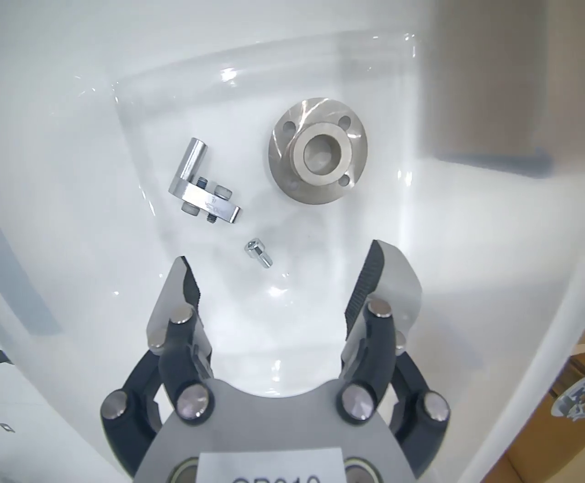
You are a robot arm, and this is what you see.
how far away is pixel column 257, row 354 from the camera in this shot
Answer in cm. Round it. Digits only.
20
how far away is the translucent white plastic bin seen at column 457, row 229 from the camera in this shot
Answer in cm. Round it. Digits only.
16
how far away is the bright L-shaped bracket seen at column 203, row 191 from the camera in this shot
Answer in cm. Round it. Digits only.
14
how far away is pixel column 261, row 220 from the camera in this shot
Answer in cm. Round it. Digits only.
15
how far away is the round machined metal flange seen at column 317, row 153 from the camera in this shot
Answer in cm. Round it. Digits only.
13
